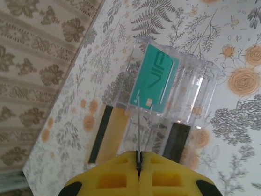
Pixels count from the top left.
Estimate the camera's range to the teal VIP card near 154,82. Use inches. The teal VIP card near 154,82 sits about 10.3 inches away.
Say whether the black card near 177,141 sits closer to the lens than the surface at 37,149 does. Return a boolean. True
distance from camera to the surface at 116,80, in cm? Looks like 40.7 centimeters.
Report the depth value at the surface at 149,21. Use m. The depth is 0.381 meters.
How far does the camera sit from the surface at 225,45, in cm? It's 28.3 centimeters away.
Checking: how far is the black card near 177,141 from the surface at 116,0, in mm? Looks like 376 millimeters.
